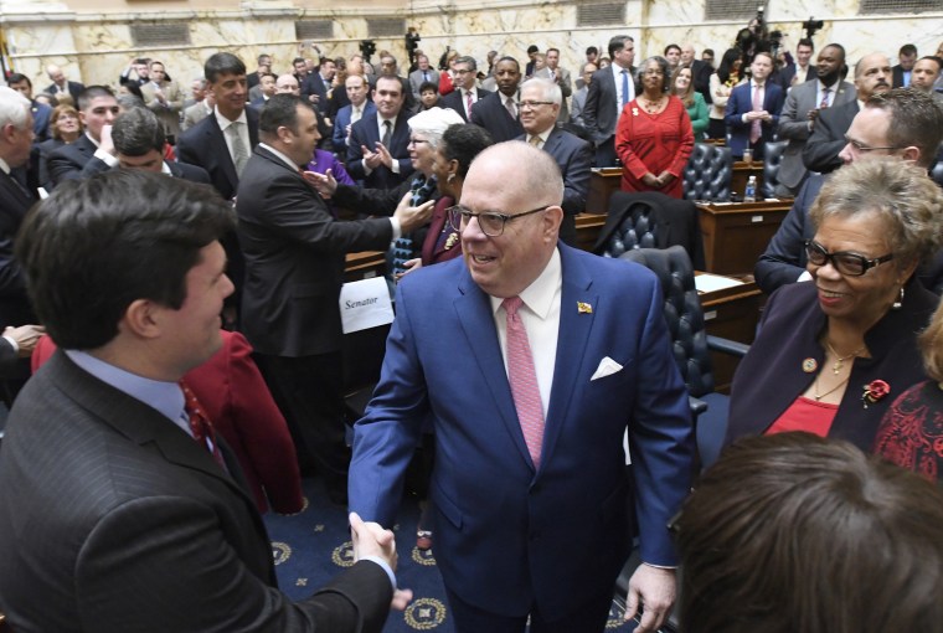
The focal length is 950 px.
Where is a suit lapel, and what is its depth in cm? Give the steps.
Pixel: (568, 344)
Edges: (549, 461), (573, 252)
Apparent size = √((573 - 549)² + (461 - 252)²) = 210 px
Actual size ≈ 37.0 cm
Distance = focal length × actual size / apparent size = 950 × 37.0 / 210 = 167.4 cm
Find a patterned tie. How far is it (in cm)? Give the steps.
Pixel: (524, 380)
Edges: (510, 297), (537, 468)
Apparent size = √((537 - 510)² + (468 - 297)²) = 173 px
Actual size ≈ 30.9 cm
Distance = focal length × actual size / apparent size = 950 × 30.9 / 173 = 169.7 cm
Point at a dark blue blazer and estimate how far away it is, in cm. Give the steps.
Pixel: (488, 446)
Edges: (458, 260), (558, 617)
Apparent size = √((558 - 458)² + (617 - 260)²) = 371 px
Actual size ≈ 66.9 cm
Distance = focal length × actual size / apparent size = 950 × 66.9 / 371 = 171.3 cm
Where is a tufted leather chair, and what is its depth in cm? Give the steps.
Pixel: (691, 343)
Edges: (664, 248), (716, 457)
Apparent size = √((716 - 664)² + (457 - 248)²) = 215 px
Actual size ≈ 62.9 cm
Distance = focal length × actual size / apparent size = 950 × 62.9 / 215 = 277.9 cm
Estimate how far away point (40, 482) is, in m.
1.210
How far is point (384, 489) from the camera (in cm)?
167.4
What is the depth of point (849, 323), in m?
1.793
